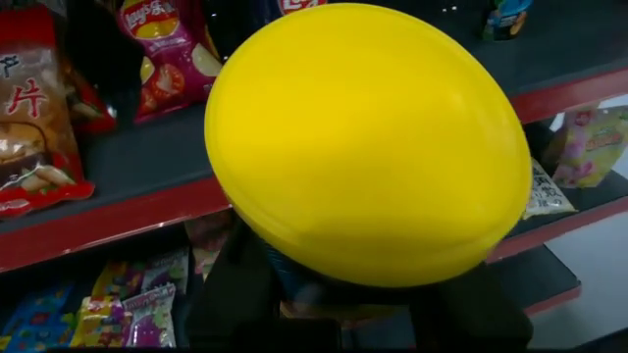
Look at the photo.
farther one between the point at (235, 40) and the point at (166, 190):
the point at (235, 40)
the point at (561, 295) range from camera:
104.6 centimeters
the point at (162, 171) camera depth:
37.9 centimeters
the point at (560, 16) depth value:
59.7 centimeters
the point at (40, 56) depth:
40.8 centimeters
